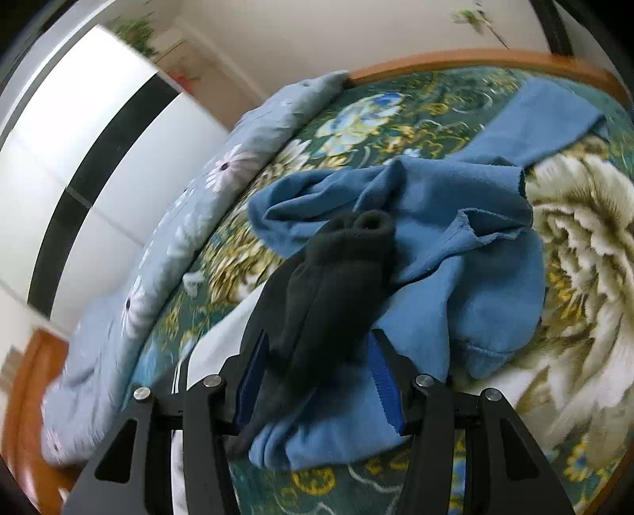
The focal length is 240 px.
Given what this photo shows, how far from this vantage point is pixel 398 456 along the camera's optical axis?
12.1cm

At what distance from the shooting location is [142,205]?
1365mm

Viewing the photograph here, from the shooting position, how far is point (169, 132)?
4.218 ft

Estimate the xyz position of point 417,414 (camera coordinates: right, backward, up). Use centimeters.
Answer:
(3.2, -6.3, -4.5)

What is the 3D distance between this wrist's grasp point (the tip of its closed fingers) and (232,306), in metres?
0.230

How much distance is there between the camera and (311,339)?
11.0 cm

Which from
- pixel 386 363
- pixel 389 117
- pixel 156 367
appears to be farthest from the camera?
pixel 156 367

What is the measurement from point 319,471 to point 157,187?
1.846 m

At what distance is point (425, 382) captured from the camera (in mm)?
73

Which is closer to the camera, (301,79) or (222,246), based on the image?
(222,246)

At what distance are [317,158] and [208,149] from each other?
1.546 m

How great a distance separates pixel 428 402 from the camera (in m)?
0.064

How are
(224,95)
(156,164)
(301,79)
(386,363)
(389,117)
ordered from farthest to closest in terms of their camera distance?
(224,95)
(301,79)
(156,164)
(389,117)
(386,363)

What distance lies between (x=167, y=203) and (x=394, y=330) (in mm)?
1840

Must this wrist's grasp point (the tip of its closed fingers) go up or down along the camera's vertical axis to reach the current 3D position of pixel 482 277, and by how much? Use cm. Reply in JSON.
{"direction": "up", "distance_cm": 3.3}

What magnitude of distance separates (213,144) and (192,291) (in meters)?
1.542

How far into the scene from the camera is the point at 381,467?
0.122 meters

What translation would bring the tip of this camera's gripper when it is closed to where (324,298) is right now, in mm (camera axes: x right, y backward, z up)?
(3, 18, 24)

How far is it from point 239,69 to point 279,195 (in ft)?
11.360

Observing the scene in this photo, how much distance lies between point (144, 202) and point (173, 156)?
1.273 feet

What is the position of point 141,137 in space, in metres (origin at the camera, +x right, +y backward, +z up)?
(-1.218, -1.175, 0.936)

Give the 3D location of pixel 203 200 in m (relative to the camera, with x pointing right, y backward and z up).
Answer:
(-0.267, -0.514, 0.169)

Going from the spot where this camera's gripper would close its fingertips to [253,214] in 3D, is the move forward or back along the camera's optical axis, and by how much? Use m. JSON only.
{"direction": "forward", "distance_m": 0.116}

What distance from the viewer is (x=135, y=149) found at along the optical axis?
1.184 metres

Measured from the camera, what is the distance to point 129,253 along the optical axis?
4.621 feet

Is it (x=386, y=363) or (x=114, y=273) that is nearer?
(x=386, y=363)

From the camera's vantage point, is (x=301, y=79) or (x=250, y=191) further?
(x=301, y=79)
